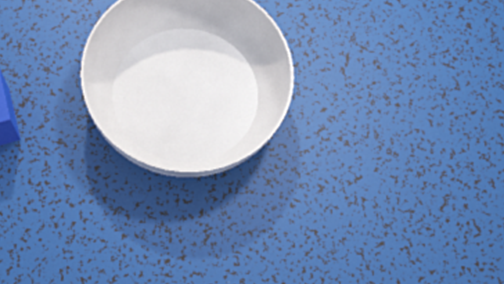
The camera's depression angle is 69°.
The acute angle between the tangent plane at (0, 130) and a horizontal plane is 90°.
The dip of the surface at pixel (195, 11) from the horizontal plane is 54°.
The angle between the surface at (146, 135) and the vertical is 90°.
